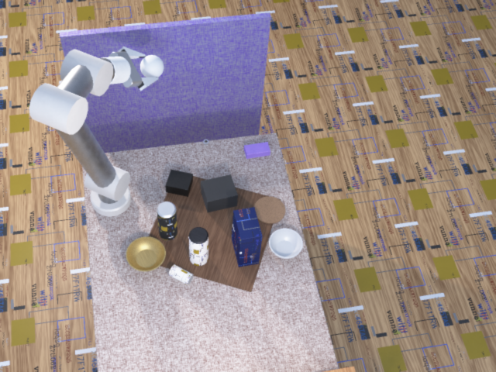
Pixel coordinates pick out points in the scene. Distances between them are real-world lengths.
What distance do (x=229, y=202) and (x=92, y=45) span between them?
0.637 meters

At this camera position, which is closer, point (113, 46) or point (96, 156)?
point (96, 156)

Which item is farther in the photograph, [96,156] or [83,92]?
[96,156]

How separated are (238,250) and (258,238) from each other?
0.094 meters

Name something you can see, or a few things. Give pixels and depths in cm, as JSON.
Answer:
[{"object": "coaster", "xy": [270, 210], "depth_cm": 215.2}, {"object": "block", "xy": [179, 183], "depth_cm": 215.1}]

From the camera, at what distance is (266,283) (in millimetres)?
2025

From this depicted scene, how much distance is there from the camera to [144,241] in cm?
205.4

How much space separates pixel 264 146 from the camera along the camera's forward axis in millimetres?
2266

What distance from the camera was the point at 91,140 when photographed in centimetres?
177.8

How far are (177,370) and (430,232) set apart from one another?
5.443ft

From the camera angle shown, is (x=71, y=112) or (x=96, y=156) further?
(x=96, y=156)

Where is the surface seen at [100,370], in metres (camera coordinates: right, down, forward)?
(-0.381, 0.477, 1.860)

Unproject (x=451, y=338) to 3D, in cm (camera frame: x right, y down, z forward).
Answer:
(82.0, 61.4, 290.2)

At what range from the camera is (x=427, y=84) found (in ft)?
12.050

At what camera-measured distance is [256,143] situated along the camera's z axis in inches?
89.35

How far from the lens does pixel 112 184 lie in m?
2.014

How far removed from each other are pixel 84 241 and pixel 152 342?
1251mm

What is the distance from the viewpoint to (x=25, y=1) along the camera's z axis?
3.863 m
